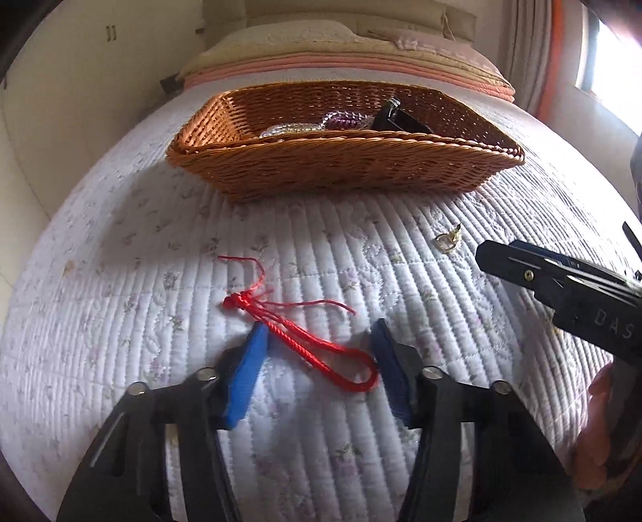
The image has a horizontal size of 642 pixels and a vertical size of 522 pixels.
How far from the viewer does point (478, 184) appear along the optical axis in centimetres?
18.4

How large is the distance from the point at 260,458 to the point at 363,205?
171 millimetres

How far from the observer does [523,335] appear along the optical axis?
0.110 m

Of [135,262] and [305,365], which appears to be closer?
[305,365]

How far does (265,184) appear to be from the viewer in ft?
0.530

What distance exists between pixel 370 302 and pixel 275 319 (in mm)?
51

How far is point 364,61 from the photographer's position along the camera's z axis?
0.774m

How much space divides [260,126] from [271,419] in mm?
283

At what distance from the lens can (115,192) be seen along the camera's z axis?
0.215 metres

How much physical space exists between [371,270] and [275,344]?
0.069 metres

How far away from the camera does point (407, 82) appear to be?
0.621m

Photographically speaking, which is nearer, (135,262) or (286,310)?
(286,310)

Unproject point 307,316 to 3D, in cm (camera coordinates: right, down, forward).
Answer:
(-0.7, 2.6, 12.5)

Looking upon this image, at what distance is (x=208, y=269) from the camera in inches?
5.67

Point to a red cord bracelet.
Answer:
(297,333)

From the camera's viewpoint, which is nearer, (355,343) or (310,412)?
(310,412)

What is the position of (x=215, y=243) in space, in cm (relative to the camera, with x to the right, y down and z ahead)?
(-7.2, -1.5, 15.7)

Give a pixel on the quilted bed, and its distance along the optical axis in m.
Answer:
[120,281], 0.137 m

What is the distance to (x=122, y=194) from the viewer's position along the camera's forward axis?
0.209m
